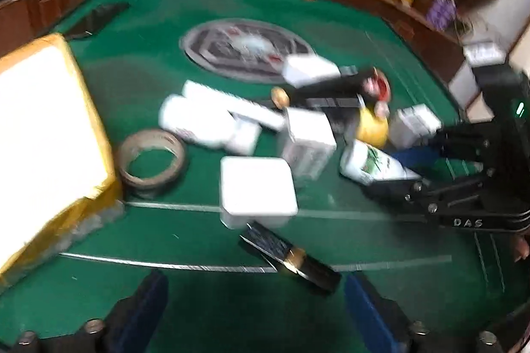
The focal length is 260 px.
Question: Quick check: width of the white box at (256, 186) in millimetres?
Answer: 52

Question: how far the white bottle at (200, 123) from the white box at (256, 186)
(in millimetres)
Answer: 69

